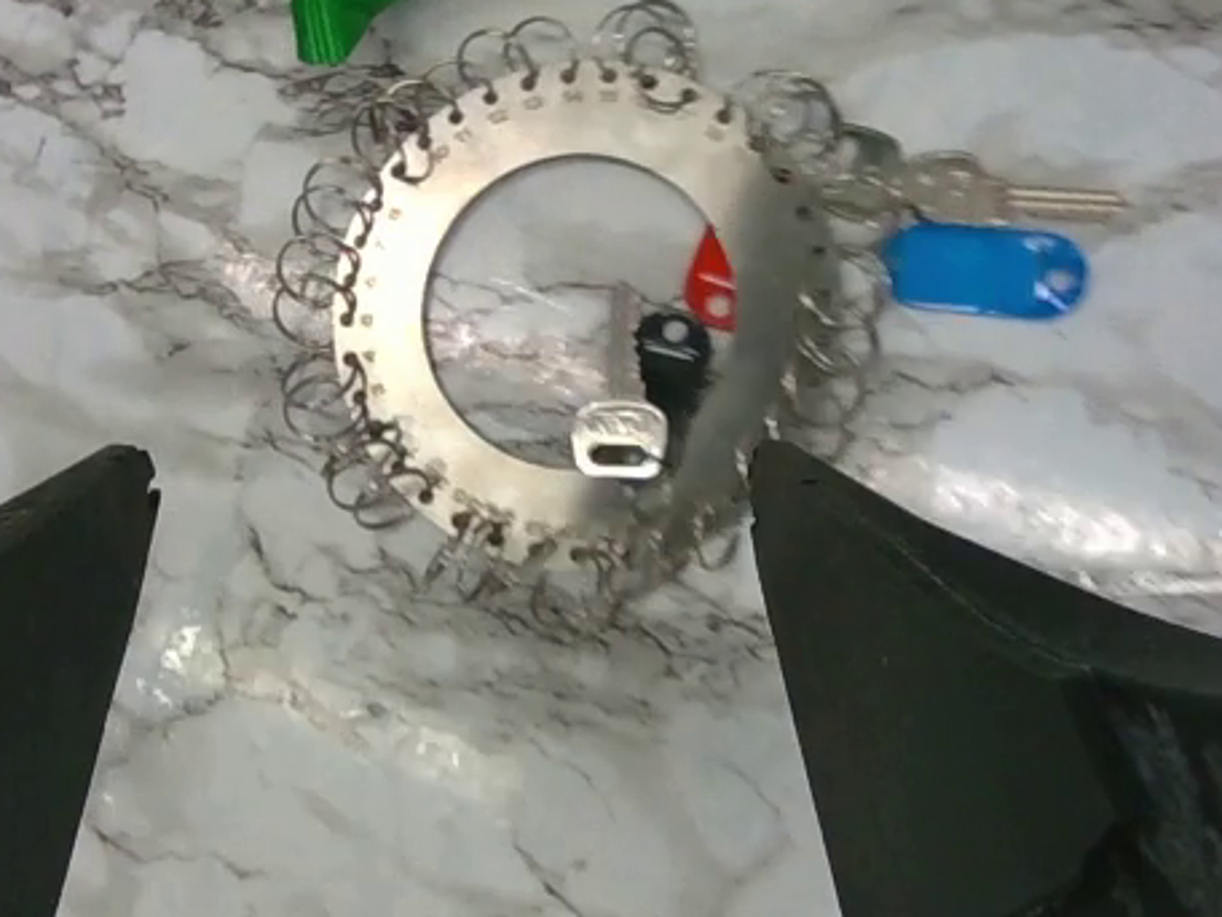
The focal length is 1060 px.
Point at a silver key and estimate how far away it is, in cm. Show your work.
Location: (947, 189)
Edge pixels: (896, 189), (1094, 189)
Span in the image = 1094 - 896 = 198 px
Actual span ≈ 4.8 cm
Distance from the camera = focal length * actual span / span in the image = 1060 * 4.8 / 198 = 25.7 cm
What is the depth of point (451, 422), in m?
0.295
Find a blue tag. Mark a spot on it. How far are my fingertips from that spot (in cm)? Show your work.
Where the fingertips would meet: at (443, 469), depth ≈ 14.9 cm
Blue tag: at (1011, 272), depth ≈ 26.1 cm
Ahead = object depth - fingertip depth = 26.1 - 14.9 = 11.2 cm
Right of the fingertips ≈ 13.7 cm
Down from the fingertips ≈ -3.4 cm
Total distance = sqrt(ahead^2 + right^2 + down^2) = sqrt(11.2^2 + 13.7^2 + (-3.4)^2) = 18.0 cm
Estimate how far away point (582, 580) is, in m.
0.280
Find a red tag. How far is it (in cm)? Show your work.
Location: (708, 290)
Edge pixels: (708, 226), (708, 325)
Span in the image = 325 - 226 = 99 px
Actual span ≈ 2.7 cm
Distance from the camera = focal length * actual span / span in the image = 1060 * 2.7 / 99 = 28.9 cm
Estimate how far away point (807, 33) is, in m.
0.287
